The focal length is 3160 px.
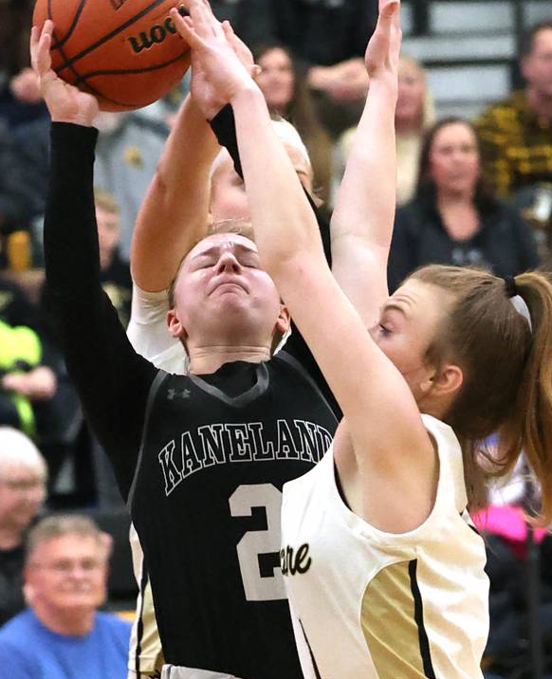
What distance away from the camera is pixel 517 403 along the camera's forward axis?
525cm

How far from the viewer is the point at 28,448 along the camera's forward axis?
10.2 meters

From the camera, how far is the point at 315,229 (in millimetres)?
4931

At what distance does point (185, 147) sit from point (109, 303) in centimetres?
48

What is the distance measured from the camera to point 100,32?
5532 mm

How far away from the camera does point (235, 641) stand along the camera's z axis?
5.39 m

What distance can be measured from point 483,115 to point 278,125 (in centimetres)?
800

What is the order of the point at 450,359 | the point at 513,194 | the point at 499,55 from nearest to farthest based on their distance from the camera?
the point at 450,359 → the point at 513,194 → the point at 499,55

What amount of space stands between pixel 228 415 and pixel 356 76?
8396 mm

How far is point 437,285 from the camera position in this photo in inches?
204

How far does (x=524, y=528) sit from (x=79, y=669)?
150 centimetres

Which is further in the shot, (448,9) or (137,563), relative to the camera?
(448,9)

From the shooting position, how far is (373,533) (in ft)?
15.9

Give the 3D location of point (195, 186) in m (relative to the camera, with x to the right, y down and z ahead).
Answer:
(-0.15, -0.29, 5.91)

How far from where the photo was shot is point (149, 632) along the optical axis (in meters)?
5.76

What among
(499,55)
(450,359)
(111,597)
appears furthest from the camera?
(499,55)

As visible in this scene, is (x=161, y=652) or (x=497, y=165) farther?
(x=497, y=165)

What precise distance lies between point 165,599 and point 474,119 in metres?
10.0

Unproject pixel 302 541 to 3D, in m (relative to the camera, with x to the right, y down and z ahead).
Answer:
(0.04, 0.32, 4.98)

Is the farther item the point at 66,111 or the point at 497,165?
the point at 497,165

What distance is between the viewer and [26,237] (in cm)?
1282

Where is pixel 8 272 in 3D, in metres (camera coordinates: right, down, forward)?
(-1.05, -0.26, 12.38)

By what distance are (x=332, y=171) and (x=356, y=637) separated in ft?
25.8
